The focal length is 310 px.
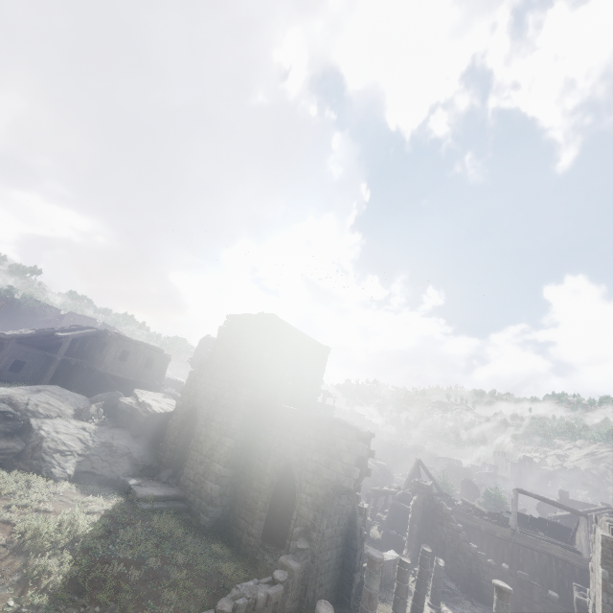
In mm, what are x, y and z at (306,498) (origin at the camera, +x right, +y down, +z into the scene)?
(-20, 7935, 12664)

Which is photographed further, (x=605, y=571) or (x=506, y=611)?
(x=605, y=571)

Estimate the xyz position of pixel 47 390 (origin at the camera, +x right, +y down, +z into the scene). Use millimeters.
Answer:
(-15493, 5012, 18328)

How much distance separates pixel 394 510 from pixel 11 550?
29933mm

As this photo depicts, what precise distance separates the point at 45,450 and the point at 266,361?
10.3 m

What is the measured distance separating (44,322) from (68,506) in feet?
190

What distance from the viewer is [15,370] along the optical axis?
27.0 m

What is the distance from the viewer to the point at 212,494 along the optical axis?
14.2 metres

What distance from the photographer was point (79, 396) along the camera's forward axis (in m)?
20.2

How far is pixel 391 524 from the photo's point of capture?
2906cm

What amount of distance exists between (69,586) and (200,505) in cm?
671

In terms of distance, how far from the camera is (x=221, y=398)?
54.6ft

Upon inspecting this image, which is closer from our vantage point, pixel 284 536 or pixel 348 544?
pixel 348 544

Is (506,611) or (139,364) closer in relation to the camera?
(506,611)

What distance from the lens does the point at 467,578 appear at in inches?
811

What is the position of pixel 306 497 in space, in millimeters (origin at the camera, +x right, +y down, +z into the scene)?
(-20, 7905, 12680)

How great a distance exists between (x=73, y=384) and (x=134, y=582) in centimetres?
2133

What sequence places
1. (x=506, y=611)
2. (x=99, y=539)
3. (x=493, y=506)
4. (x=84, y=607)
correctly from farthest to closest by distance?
(x=493, y=506) > (x=506, y=611) > (x=99, y=539) > (x=84, y=607)

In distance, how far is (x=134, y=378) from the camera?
1029 inches

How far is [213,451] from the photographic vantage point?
604 inches

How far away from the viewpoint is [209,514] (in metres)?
13.8

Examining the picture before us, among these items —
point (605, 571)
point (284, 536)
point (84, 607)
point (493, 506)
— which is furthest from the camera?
point (493, 506)

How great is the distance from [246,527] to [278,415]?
489 centimetres
